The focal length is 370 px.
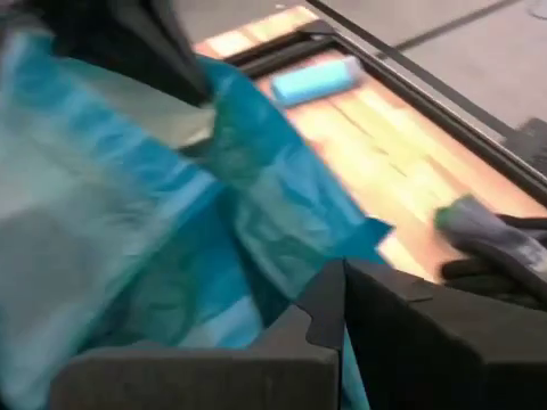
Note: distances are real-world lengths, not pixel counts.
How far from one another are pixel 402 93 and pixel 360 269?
57.1 centimetres

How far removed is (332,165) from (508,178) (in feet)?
0.79

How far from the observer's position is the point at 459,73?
1.83 meters

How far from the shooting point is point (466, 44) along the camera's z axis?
1.97 meters

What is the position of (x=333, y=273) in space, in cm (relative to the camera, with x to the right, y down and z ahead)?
(1.6, 1.8, 9.5)

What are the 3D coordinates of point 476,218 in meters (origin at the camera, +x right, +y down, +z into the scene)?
(0.228, 0.015, 0.393)

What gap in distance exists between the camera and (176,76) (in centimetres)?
20.9

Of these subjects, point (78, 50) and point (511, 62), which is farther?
point (511, 62)

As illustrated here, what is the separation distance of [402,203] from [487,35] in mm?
2088

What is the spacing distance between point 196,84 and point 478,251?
34.5cm

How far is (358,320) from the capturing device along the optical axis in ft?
0.28

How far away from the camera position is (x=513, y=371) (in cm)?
4.0

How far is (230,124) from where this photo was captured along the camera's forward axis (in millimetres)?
205

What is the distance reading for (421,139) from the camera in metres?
0.53

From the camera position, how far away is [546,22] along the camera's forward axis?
1997 mm

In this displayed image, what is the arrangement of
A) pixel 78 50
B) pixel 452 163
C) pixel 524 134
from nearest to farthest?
pixel 78 50
pixel 452 163
pixel 524 134

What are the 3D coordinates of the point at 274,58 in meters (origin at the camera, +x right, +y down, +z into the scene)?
(0.002, -0.269, 0.679)

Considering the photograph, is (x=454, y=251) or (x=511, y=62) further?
(x=511, y=62)

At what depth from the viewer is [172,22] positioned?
21.1 centimetres

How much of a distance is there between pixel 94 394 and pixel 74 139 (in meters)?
0.17

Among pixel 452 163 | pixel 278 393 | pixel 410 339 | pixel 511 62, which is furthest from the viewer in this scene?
pixel 511 62

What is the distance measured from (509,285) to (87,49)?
41.7 cm

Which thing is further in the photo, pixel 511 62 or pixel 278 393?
pixel 511 62
